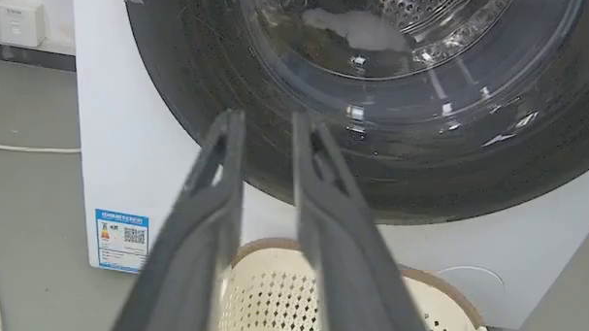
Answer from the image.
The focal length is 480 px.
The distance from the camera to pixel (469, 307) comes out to 23 inches.
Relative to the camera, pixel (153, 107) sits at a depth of 20 inches.
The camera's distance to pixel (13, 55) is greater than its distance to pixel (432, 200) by 23 inches.
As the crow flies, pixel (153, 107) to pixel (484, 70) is 14 inches.
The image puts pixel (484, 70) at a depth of 19 inches.
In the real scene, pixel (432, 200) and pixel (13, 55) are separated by 42 inches, point to point.
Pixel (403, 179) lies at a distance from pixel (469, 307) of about 8 inches.
